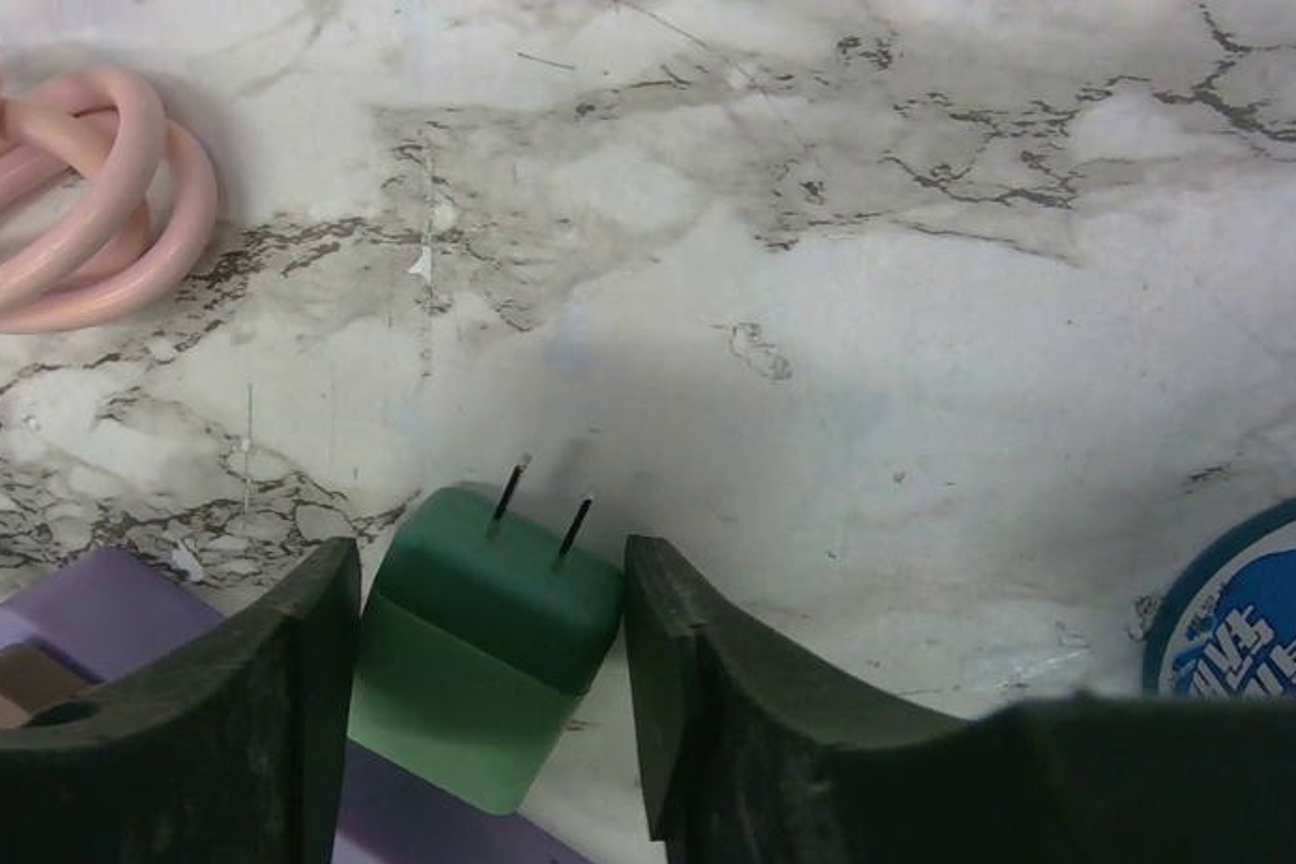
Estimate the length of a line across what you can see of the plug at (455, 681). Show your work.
True size ≈ 4.8 cm
Opposite edges: (409, 769), (537, 526)
Size in pixels = √((537 - 409)² + (769 - 526)²) = 275 px
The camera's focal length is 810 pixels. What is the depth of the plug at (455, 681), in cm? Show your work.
Distance from the camera = focal length × true size / size in pixels = 810 × 4.8 / 275 = 14.1 cm
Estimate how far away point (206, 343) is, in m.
0.16
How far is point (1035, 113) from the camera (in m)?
0.12
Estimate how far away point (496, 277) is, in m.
0.15
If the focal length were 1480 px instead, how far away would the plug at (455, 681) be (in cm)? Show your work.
Distance from the camera = focal length × true size / size in pixels = 1480 × 4.8 / 275 = 25.8 cm
